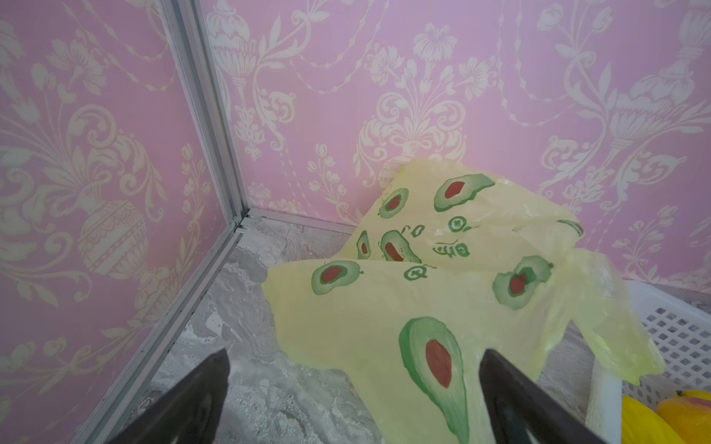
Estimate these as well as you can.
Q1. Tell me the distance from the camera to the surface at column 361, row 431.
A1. Looks like 29.7 centimetres.

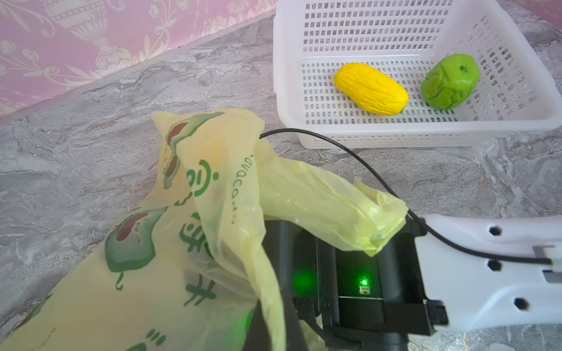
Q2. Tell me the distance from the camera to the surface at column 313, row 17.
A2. Looks like 42.6 centimetres.

